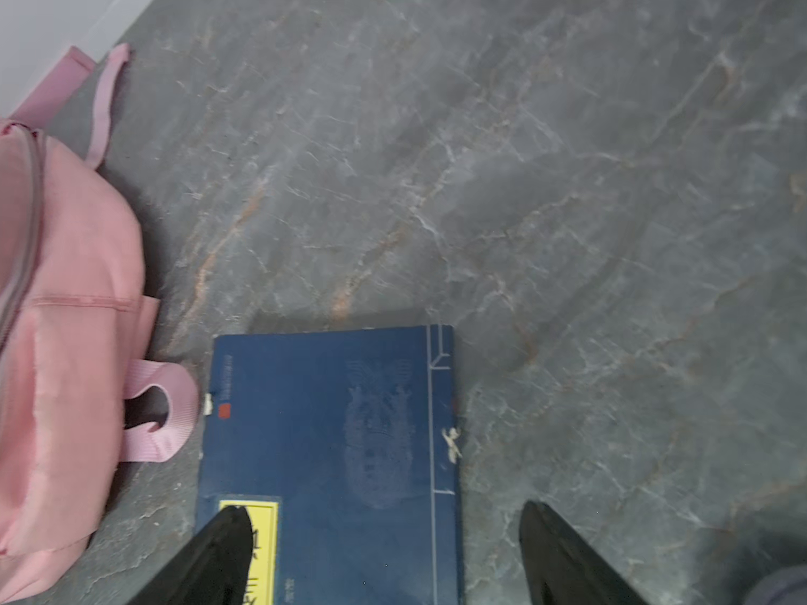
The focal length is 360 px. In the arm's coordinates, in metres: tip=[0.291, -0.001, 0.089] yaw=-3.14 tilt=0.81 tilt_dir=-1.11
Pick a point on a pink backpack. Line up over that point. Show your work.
Pink backpack: pixel (19, 315)
Spot straight below the gripper: (445, 478)
Error right in the picture: about -0.217 m
Error up in the picture: about 0.074 m
Picture right, in the arm's axes = (cos(yaw), sin(yaw)) = (cos(-3.14), sin(-3.14)) = (-1.000, -0.002)
Picture up, in the arm's axes = (-sin(yaw), cos(yaw)) = (0.002, -1.000)
Move = error right * picture right + error up * picture up = -0.217 * (-1.000, -0.002) + 0.074 * (0.002, -1.000) = (0.217, -0.074) m
Goal = tip + move = (0.291, -0.001) + (0.217, -0.074) = (0.508, -0.075) m
Distance to move = sqrt(0.217^2 + (-0.074)^2) = 0.229 m
Already lined up (within 0.02 m)? 0.229 >= 0.02, so no
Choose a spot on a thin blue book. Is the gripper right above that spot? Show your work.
Thin blue book: pixel (329, 437)
Spot straight below the gripper: (445, 478)
Error right in the picture: about -0.055 m
Error up in the picture: about 0.014 m
Picture right, in the arm's axes = (cos(yaw), sin(yaw)) = (cos(-3.14), sin(-3.14)) = (-1.000, -0.002)
Picture up, in the arm's axes = (-sin(yaw), cos(yaw)) = (0.002, -1.000)
Move = error right * picture right + error up * picture up = -0.055 * (-1.000, -0.002) + 0.014 * (0.002, -1.000) = (0.055, -0.014) m
Goal = tip + move = (0.291, -0.001) + (0.055, -0.014) = (0.346, -0.015) m
Distance to move = sqrt(0.055^2 + (-0.014)^2) = 0.057 m
Lined up (within 0.02 m)? 0.057 >= 0.02, so no
